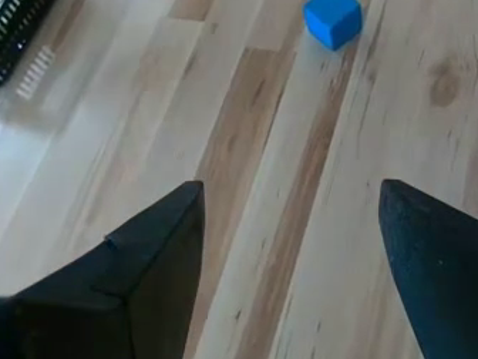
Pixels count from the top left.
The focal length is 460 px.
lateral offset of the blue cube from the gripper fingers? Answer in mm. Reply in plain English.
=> Probably 44 millimetres right.
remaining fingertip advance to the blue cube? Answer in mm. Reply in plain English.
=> About 237 millimetres along the axis.
